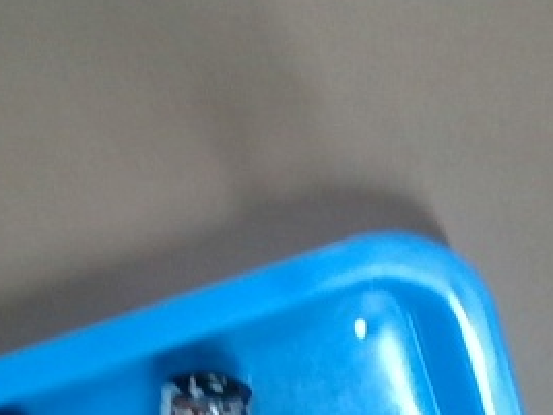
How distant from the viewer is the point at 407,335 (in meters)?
0.27

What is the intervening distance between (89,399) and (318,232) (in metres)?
0.10

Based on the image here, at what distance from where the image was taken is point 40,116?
0.26 metres

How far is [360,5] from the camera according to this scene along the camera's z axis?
0.853 feet

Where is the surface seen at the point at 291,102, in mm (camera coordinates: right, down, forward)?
(5, -33, 264)

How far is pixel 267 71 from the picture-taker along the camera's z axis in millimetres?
262

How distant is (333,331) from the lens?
0.27 meters

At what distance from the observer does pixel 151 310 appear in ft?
0.79

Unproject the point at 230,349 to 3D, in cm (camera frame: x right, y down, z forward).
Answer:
(-1.6, 4.9, 27.2)

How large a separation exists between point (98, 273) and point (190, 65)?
0.248ft

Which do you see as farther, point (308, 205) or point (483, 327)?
point (308, 205)

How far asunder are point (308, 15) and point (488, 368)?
0.406ft

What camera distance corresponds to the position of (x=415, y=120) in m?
0.27

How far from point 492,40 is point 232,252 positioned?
10.8 centimetres

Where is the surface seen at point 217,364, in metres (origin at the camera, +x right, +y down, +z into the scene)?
(-0.020, 0.054, 0.273)

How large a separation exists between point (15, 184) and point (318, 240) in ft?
0.34

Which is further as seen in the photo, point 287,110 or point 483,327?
point 287,110

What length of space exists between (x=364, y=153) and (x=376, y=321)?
0.185 ft

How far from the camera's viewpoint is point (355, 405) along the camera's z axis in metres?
0.28

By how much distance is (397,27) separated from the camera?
0.26 meters
